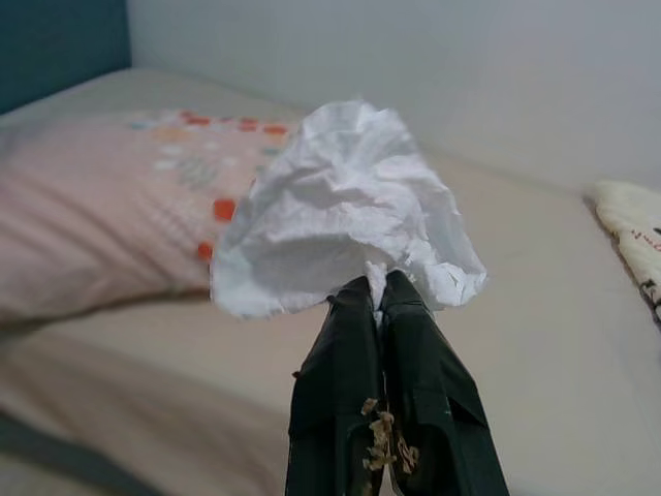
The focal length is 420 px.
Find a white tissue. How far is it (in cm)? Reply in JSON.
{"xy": [349, 206], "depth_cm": 11.5}
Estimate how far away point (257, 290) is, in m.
0.121
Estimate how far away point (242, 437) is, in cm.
47.0
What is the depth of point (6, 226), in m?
0.442
